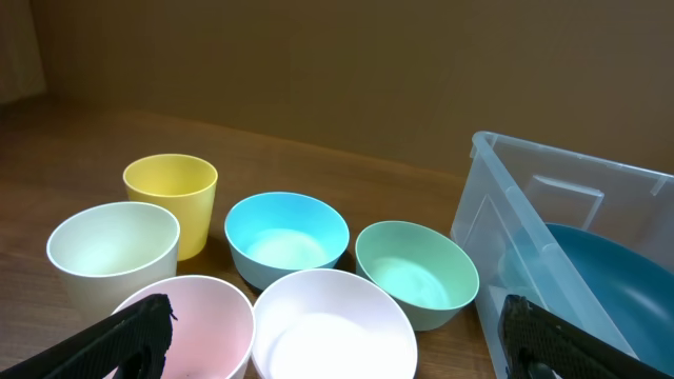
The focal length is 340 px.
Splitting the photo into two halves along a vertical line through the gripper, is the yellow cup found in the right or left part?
Left
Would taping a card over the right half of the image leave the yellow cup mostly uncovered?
Yes
